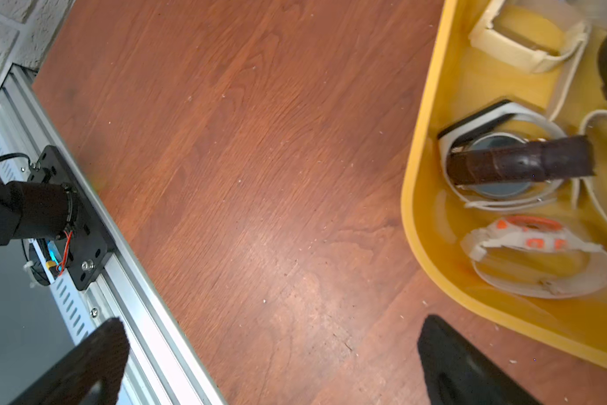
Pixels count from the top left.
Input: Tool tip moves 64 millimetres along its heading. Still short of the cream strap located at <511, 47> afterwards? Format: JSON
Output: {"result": true}
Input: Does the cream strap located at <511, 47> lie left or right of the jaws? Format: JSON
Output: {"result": "right"}
